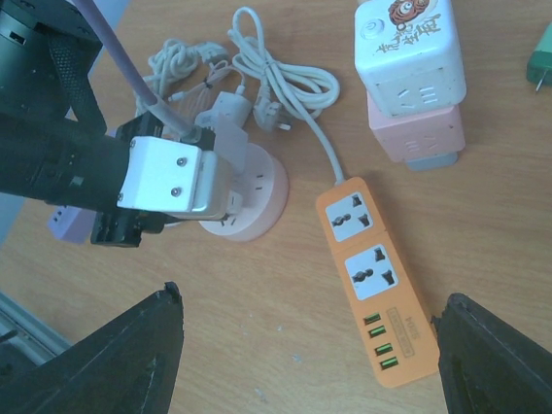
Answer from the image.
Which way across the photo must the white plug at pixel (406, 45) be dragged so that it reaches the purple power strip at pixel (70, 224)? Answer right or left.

left

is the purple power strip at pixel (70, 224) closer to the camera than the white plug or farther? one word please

farther

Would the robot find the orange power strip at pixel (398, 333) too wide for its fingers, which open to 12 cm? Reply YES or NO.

NO.

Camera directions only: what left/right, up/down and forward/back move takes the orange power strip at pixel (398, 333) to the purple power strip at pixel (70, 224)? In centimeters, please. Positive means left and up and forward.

[37.0, 4.9, 22.4]

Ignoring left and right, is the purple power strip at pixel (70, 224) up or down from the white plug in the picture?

down

